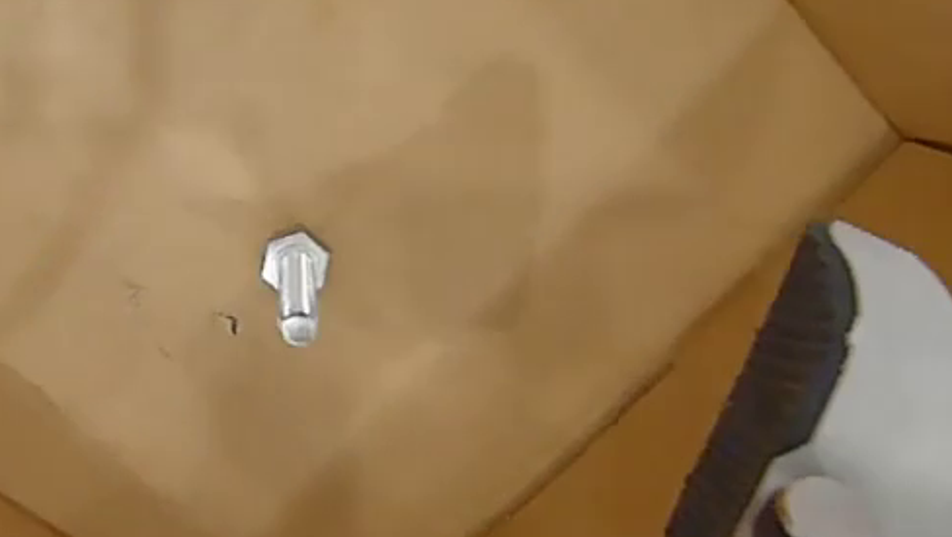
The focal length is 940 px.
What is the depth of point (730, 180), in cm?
21.0
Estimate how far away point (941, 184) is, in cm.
19.2
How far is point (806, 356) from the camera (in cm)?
9.6
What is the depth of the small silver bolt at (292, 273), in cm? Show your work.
Physical size ~ 2.4 cm
Edges: (282, 339), (300, 231)
Size in pixels = sqrt((300 - 282)**2 + (339 - 231)**2) = 109 px
Distance = focal length * physical size / size in pixels = 940 * 2.4 / 109 = 20.7 cm
